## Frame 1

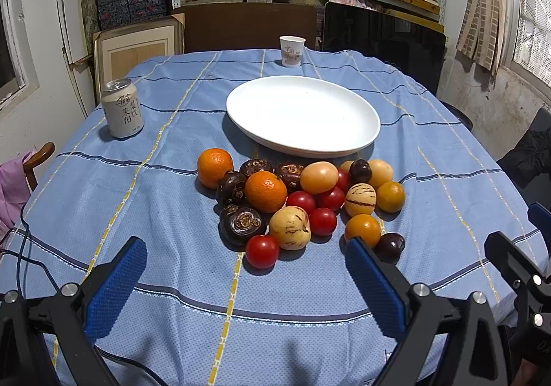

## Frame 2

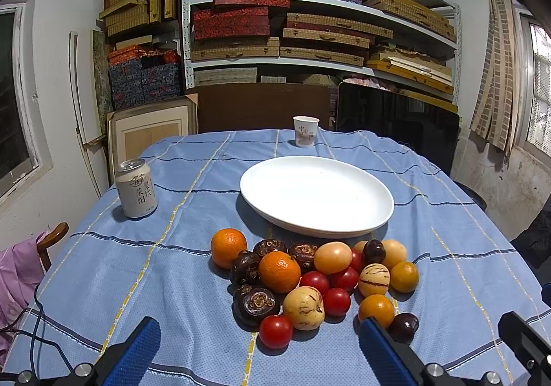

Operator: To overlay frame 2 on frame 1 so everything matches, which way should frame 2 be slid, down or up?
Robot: up
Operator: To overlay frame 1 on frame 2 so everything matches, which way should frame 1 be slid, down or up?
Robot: down
